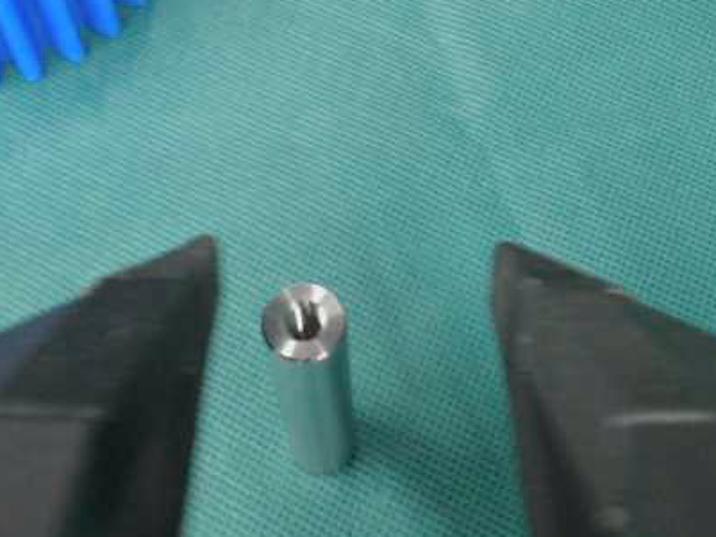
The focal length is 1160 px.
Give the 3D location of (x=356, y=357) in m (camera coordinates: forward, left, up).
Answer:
(0.206, 0.000, -0.016)

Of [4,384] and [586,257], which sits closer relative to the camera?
[4,384]

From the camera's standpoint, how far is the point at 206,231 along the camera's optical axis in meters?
0.219

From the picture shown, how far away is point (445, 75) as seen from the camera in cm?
23.4

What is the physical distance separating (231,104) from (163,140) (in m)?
0.016

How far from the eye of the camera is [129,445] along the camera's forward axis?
0.383ft

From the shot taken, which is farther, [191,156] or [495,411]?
[191,156]

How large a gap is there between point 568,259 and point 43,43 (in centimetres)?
11.4

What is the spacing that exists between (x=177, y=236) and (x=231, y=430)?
40mm

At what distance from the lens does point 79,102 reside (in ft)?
0.767

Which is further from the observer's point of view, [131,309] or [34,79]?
[34,79]

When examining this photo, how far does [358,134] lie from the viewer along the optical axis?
228 mm

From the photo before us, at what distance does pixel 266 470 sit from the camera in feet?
0.646

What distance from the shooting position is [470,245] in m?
0.216

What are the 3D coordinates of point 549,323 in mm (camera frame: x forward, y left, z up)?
(131, -21, -6)

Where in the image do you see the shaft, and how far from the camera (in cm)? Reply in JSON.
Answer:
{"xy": [311, 377], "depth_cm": 16.0}

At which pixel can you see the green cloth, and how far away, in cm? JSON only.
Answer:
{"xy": [650, 20], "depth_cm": 23.9}

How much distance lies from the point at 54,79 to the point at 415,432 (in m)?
0.105

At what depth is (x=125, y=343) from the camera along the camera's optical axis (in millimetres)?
113
